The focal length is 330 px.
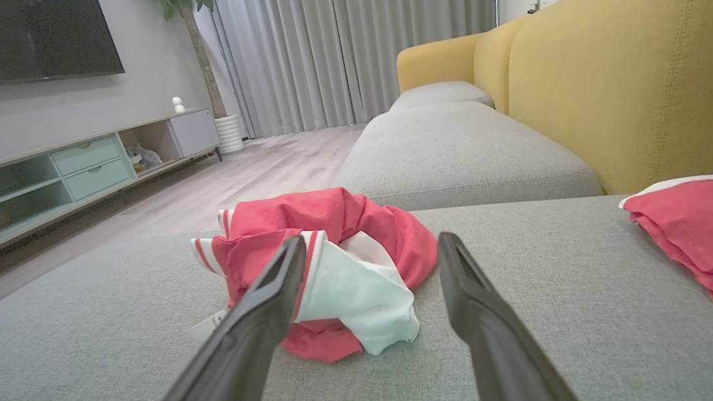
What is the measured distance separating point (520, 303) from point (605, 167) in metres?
0.54

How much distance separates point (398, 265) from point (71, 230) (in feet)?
8.06

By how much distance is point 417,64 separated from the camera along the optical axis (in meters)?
2.71

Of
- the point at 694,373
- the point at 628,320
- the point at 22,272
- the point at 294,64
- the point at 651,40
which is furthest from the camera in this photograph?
the point at 294,64

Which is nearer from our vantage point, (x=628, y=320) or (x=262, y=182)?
(x=628, y=320)

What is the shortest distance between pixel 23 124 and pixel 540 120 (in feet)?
8.94

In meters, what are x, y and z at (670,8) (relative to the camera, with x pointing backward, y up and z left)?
(-0.450, 0.281, -0.456)

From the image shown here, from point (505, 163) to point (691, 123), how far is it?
28.5 cm

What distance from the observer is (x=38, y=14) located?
199.5 centimetres

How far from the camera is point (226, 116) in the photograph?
3.41 meters

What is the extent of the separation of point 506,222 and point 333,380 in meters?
0.27

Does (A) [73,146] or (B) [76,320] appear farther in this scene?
(A) [73,146]

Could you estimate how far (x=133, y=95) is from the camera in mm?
2674

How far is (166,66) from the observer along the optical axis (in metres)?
3.03

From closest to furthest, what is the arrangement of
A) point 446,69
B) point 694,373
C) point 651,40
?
point 694,373 → point 651,40 → point 446,69

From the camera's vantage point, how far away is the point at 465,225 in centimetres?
38.6

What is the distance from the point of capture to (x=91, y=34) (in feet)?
7.58

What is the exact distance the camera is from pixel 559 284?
0.851 ft

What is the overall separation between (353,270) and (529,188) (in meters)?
0.54

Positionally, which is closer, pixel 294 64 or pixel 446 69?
pixel 446 69

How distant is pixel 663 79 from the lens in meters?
0.47

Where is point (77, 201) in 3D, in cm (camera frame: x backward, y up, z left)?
(-188.5, -0.6, 160.0)

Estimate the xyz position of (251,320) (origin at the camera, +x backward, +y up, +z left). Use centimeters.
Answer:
(-7.1, -2.6, 2.3)
